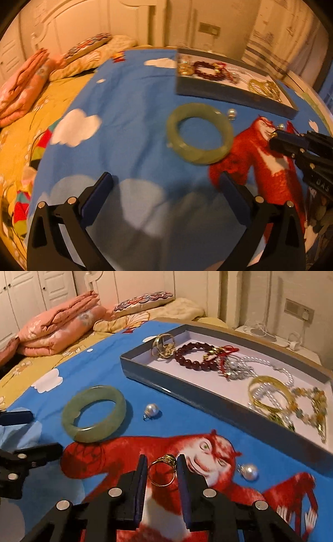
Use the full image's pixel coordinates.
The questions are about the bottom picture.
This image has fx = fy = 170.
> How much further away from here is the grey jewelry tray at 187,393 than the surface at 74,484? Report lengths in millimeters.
approximately 51 mm
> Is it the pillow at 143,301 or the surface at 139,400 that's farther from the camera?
the pillow at 143,301
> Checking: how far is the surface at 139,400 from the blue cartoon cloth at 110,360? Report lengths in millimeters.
approximately 127 mm
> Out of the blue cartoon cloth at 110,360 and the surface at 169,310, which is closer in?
the blue cartoon cloth at 110,360
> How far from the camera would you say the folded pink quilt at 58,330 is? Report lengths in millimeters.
approximately 784 mm
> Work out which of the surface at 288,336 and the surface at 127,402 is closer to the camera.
the surface at 127,402
